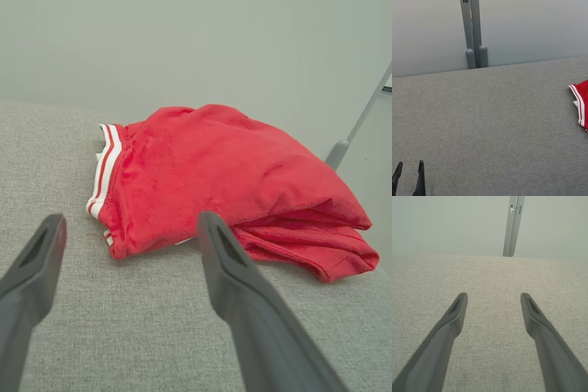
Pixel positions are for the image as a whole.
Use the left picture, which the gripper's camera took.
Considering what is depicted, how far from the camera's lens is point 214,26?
0.73 meters

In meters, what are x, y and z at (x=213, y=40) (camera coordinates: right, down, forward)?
(0.039, -0.341, 0.753)

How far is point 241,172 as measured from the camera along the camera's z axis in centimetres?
27.5

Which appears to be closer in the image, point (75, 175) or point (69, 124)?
point (75, 175)

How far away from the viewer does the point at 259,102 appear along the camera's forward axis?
87.5 centimetres

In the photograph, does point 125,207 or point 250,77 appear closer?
point 125,207

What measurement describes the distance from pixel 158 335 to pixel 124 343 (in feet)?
0.07

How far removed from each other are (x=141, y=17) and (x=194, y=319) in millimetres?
656

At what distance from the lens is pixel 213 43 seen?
29.70 inches

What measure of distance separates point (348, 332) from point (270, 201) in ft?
0.34

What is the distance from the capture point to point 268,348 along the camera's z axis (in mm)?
69

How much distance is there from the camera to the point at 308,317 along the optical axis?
0.25 meters

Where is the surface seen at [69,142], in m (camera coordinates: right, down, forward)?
(-0.133, -0.057, 0.335)

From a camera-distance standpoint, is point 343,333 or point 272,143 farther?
point 272,143

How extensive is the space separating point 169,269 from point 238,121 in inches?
7.06

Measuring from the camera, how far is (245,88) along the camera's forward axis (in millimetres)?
841

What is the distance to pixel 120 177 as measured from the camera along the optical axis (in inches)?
9.84
